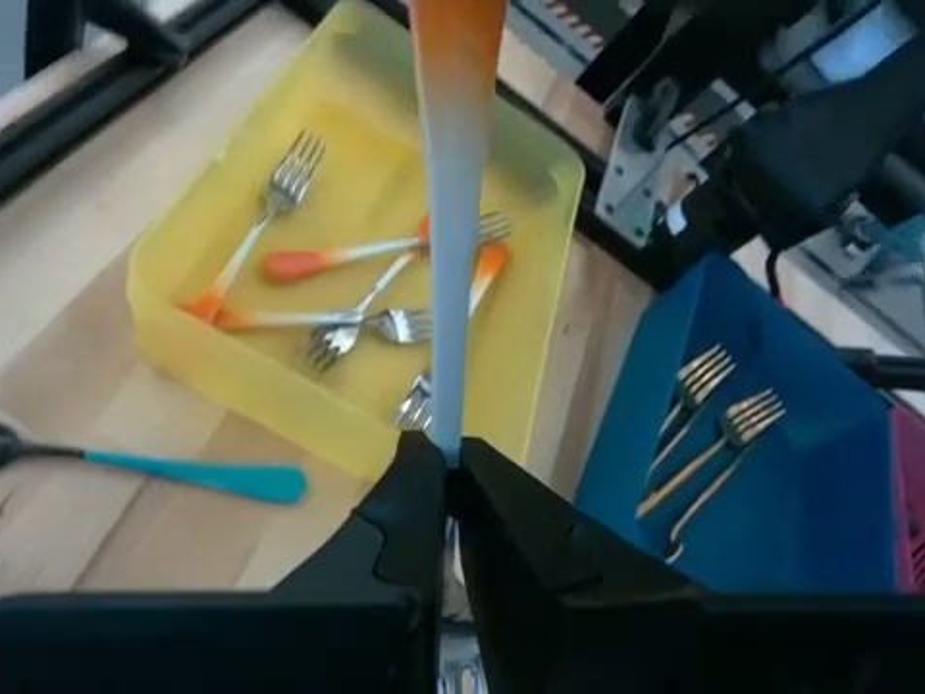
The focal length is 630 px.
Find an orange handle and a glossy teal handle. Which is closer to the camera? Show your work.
Orange handle: at (291, 266), depth ≈ 34.2 cm
Glossy teal handle: at (268, 482), depth ≈ 28.6 cm
Comparison: 28.6 < 34.2
Answer: glossy teal handle
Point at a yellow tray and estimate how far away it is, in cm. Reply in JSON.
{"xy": [342, 95], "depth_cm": 42.0}
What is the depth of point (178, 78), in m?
0.371
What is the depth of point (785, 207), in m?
0.411
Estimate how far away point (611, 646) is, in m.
0.048
